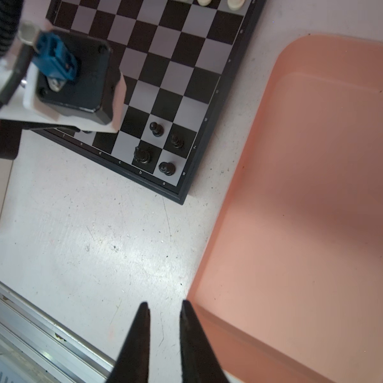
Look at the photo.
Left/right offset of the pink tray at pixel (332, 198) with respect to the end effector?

15.8cm right, approximately.

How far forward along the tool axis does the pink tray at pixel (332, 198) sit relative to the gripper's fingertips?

Approx. 11.0cm.

